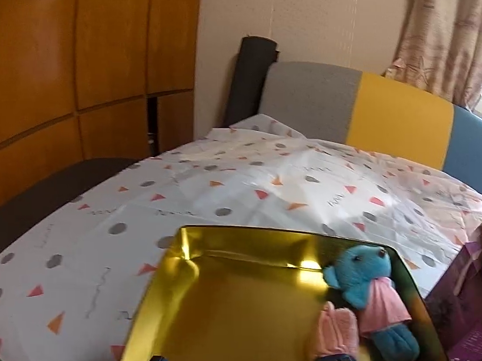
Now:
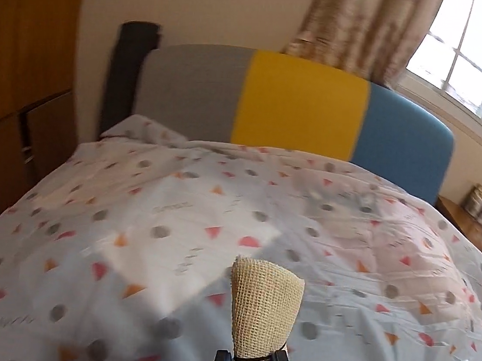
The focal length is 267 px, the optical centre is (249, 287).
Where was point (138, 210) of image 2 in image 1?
[289, 164]
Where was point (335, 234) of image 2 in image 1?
[436, 217]
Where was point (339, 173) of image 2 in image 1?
[435, 176]
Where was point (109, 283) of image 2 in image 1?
[272, 201]
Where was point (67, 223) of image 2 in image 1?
[224, 165]
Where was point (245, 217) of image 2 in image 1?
[372, 186]
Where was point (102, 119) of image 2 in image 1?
[225, 116]
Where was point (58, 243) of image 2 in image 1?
[221, 172]
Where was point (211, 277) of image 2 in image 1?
[353, 213]
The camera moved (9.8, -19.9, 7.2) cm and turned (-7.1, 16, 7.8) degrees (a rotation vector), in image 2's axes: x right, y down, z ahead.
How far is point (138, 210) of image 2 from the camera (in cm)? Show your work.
Match in image 1: (289, 164)
Lens distortion: too large to triangulate
Estimated depth ~ 43.0 cm
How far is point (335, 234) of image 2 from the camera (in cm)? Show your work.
Match in image 1: (436, 217)
Lens distortion: too large to triangulate
Estimated depth ~ 58.1 cm
